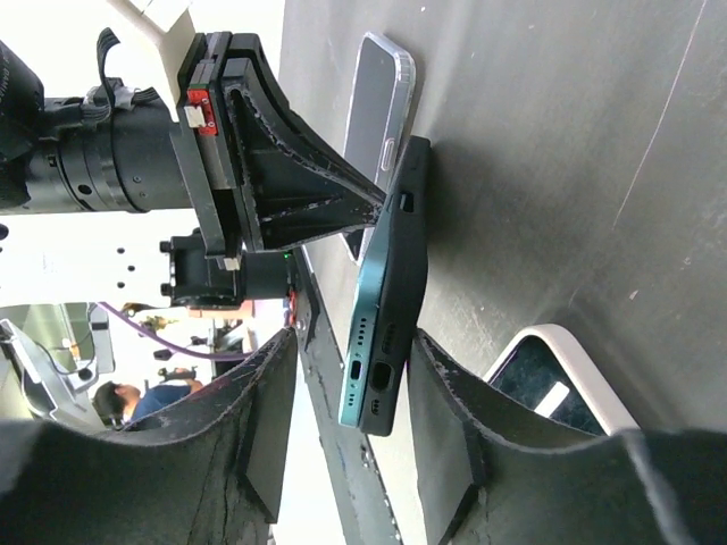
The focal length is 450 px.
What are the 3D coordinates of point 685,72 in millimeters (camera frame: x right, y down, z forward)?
(86, -55, 117)

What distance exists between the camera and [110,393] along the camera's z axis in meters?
2.816

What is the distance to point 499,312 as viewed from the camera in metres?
0.195

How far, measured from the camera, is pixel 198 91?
0.174m

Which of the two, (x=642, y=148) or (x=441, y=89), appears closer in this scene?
(x=642, y=148)

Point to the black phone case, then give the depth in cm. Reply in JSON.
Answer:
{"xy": [411, 193], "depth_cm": 17.9}

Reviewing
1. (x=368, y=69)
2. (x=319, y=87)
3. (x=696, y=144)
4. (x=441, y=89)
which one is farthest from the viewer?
(x=319, y=87)

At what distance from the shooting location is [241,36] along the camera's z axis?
208 mm

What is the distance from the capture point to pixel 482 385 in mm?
94

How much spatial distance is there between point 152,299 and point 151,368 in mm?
2824

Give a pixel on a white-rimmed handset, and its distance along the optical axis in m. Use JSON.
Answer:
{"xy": [556, 393], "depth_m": 0.151}

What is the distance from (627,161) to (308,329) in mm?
399

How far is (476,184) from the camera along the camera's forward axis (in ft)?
0.678

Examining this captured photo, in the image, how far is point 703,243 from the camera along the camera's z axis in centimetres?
11.5

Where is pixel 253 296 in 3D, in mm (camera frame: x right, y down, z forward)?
(-131, 25, 533)

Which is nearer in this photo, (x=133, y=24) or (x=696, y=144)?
(x=696, y=144)

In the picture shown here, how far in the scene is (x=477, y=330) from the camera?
0.211 meters

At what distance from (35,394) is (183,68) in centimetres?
71.7

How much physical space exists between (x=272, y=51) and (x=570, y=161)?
0.600 metres
